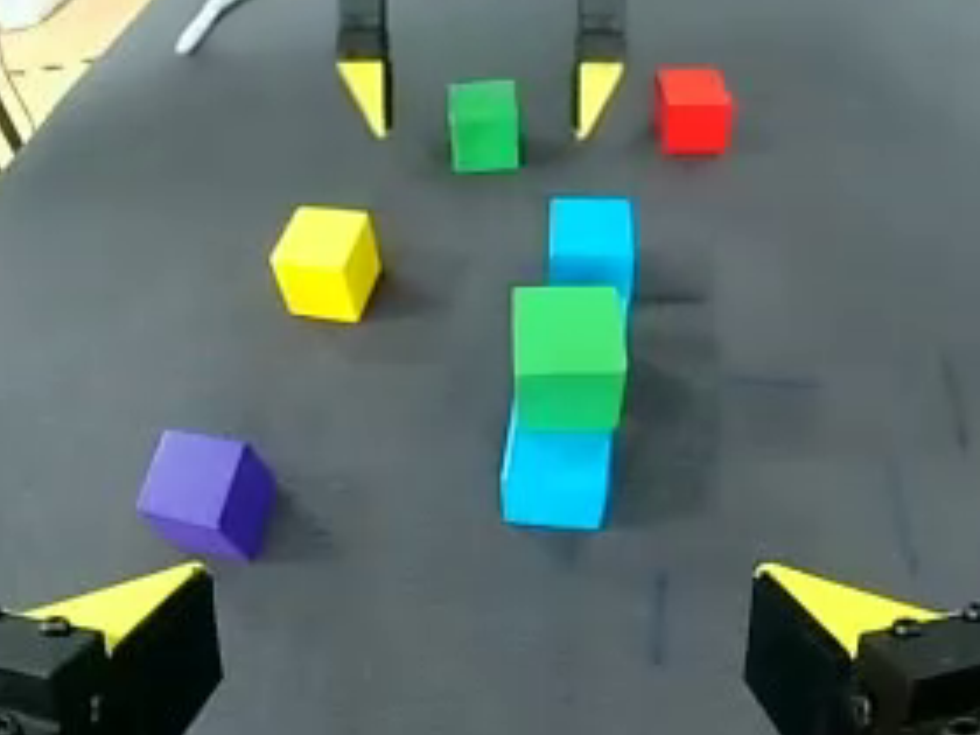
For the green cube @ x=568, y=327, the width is 1 inch.
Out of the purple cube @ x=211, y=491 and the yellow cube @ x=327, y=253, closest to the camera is the purple cube.
